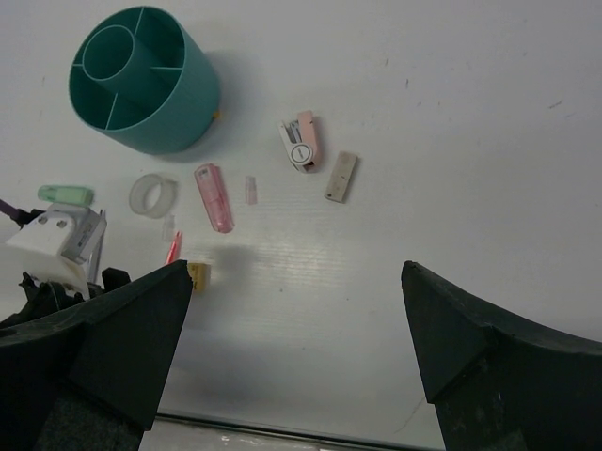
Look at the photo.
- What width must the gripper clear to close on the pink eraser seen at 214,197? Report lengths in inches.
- around 1.1 inches
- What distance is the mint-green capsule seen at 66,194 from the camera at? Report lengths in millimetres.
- around 483 millimetres
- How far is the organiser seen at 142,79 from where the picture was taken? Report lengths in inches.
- around 14.9 inches
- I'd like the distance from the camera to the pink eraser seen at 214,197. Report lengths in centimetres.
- around 42.6 centimetres
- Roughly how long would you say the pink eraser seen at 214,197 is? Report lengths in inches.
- around 3.4 inches
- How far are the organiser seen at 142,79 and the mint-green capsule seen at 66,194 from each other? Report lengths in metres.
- around 0.213 metres
